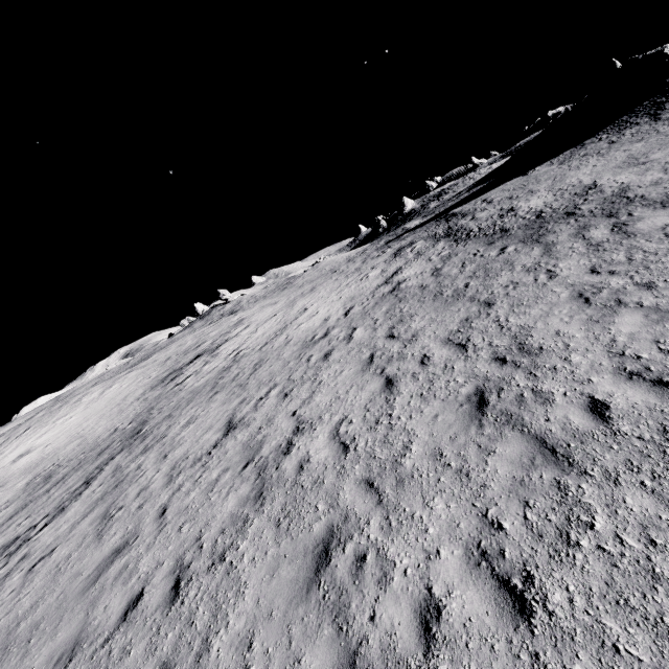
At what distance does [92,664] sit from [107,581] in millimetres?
1831

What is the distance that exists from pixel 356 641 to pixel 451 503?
87.9 inches

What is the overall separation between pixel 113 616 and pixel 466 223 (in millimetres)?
22447

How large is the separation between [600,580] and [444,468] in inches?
95.5

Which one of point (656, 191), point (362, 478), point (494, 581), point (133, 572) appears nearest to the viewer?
point (494, 581)

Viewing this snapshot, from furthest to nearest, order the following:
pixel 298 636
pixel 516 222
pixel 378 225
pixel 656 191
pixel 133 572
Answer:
pixel 378 225 > pixel 516 222 > pixel 656 191 > pixel 133 572 > pixel 298 636

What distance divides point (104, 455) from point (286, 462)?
1066cm

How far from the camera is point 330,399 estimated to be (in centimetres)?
966

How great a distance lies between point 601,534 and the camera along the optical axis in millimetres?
4047

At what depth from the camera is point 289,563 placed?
18.6 feet

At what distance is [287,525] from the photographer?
6398mm

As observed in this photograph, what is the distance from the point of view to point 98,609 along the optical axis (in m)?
6.73

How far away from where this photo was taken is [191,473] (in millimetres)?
9672

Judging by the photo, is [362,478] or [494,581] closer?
[494,581]

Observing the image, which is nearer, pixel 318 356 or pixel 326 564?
pixel 326 564

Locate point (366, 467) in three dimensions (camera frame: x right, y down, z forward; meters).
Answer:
(0.64, 2.69, 6.75)

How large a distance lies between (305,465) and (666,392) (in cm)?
667

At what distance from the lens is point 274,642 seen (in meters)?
4.70

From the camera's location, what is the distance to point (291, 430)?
9.24m

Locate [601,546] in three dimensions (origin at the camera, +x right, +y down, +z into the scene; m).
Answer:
(3.16, 2.50, 3.96)

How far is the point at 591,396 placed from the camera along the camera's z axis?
5.78 metres

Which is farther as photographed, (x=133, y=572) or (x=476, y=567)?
(x=133, y=572)

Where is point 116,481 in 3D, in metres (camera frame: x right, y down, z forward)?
(-7.45, 5.02, 11.43)
